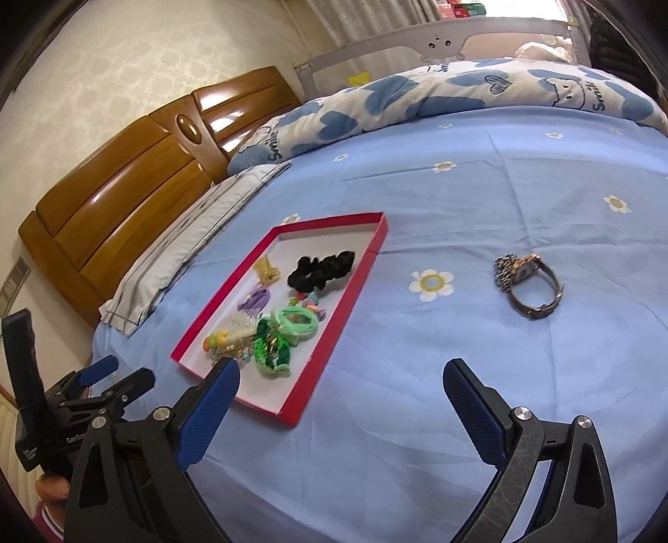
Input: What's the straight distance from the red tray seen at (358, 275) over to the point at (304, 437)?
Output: 17.2 centimeters
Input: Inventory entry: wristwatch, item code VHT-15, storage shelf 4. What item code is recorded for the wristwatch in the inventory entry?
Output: The recorded item code is VHT-15.
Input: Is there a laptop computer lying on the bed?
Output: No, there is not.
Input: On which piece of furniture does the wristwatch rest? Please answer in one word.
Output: Bed
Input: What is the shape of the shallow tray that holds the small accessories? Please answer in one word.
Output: Rectangular
